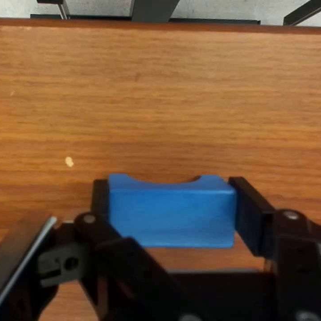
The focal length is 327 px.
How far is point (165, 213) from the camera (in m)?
0.16
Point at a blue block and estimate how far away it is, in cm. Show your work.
Pixel: (172, 218)
Edge pixels: (171, 247), (172, 183)
Apparent size = √((172 - 171)² + (247 - 183)²) = 64 px
Actual size ≈ 3.1 cm
Depth = focal length × actual size / apparent size = 327 × 3.1 / 64 = 15.8 cm
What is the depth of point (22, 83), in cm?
17.5
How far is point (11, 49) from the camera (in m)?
0.17
